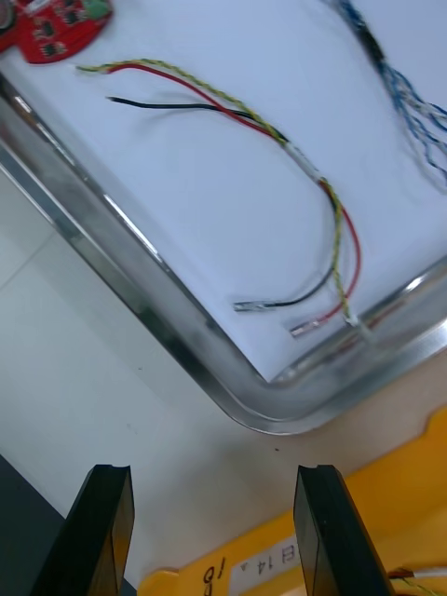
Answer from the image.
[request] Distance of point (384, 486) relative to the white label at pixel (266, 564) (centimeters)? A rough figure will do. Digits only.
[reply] 8
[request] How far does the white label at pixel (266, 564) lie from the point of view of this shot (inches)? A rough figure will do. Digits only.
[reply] 8
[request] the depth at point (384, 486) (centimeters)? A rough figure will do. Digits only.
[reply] 20
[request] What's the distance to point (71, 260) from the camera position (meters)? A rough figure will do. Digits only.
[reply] 0.22
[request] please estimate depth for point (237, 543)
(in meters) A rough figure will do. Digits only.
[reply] 0.25
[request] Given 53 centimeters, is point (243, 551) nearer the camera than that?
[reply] yes
